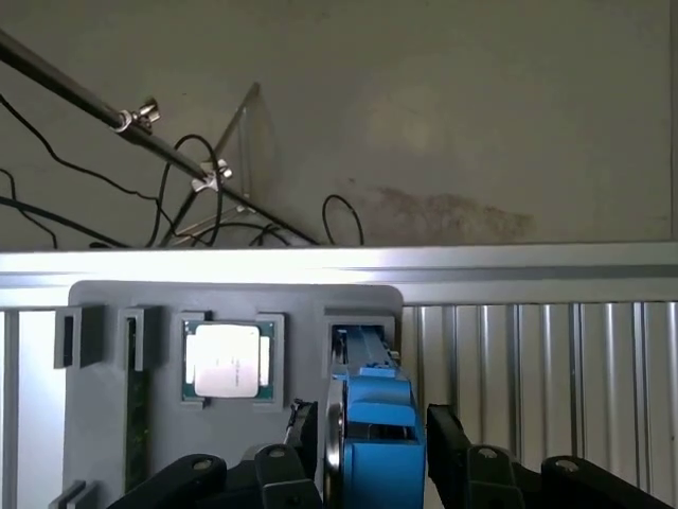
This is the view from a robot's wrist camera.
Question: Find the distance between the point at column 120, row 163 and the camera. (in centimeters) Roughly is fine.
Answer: ~112 centimeters

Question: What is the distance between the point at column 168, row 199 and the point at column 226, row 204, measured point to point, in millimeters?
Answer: ~178 millimeters

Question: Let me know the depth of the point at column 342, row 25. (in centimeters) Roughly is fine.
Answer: ~111 centimeters

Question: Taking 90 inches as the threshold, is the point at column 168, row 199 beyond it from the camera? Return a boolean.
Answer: False

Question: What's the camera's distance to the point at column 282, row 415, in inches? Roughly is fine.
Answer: ~10 inches

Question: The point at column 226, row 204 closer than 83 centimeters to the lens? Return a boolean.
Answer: False

